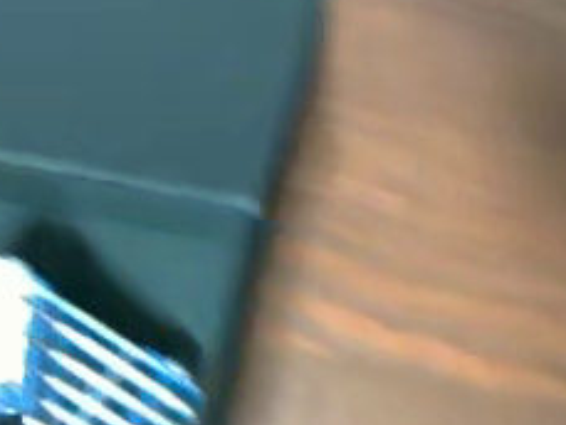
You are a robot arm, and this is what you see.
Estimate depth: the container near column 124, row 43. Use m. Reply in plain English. The container near column 124, row 43 sits about 0.394 m away.
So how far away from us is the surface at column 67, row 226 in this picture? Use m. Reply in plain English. 0.416 m.
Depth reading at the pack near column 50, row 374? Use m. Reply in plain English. Maybe 0.375 m.
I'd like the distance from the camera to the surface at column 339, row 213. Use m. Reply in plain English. Close to 0.415 m.
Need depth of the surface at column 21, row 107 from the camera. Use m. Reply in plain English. Around 0.360 m.
